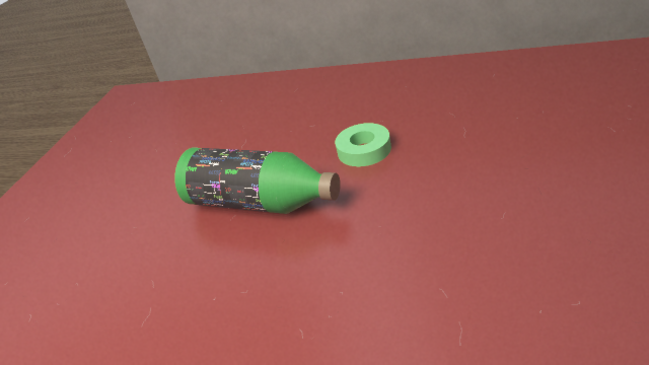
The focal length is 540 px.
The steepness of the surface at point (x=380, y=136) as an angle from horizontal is 0 degrees.
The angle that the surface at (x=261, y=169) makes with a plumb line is 62 degrees.
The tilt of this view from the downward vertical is 54 degrees.
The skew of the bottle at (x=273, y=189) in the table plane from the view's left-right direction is 21 degrees.
